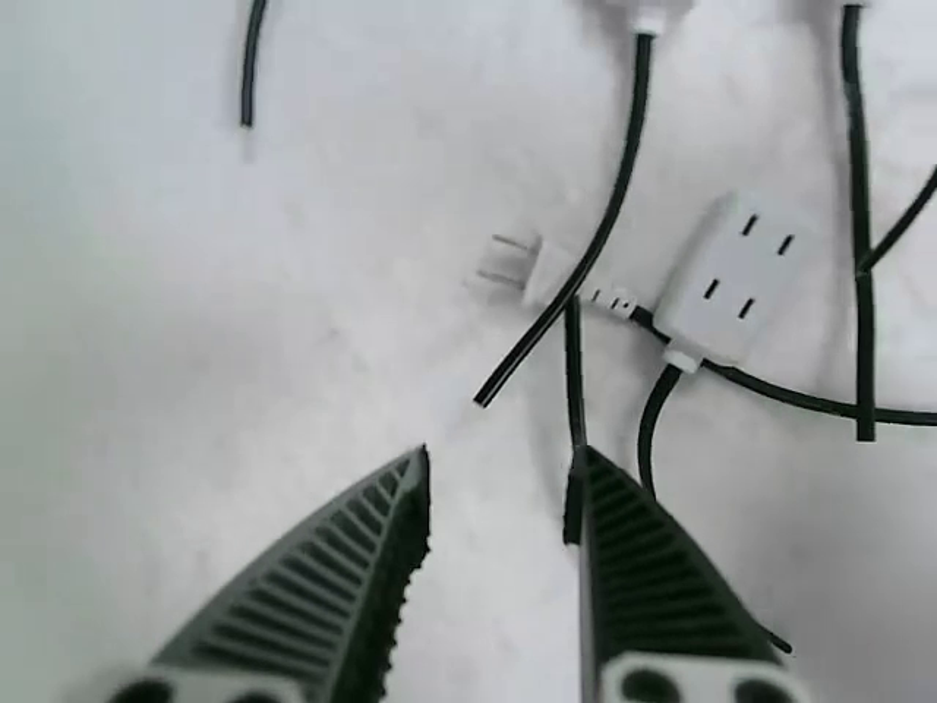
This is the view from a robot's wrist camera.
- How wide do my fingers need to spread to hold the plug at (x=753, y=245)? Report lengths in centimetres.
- Around 3.2 centimetres
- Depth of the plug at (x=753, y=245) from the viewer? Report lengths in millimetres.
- Around 202 millimetres
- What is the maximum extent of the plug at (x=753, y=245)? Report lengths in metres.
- Around 0.056 metres
